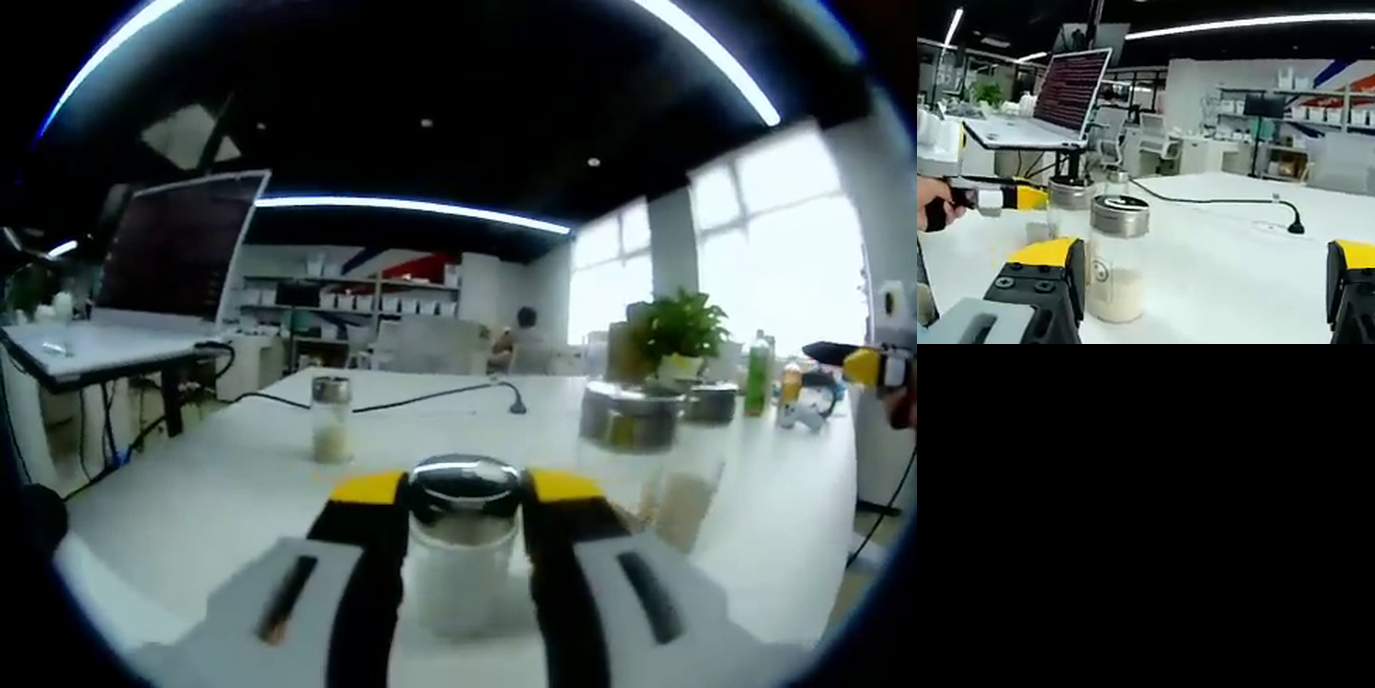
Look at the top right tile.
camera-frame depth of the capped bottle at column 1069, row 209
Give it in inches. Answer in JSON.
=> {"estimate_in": 11.9}
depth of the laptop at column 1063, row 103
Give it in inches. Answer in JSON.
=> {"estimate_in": 31.6}
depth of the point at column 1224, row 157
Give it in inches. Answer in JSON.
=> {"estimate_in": 161.0}
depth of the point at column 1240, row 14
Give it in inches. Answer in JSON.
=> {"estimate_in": 151.4}
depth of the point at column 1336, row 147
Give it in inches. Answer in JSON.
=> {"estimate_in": 54.4}
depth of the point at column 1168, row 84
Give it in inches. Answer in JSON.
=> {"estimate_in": 224.7}
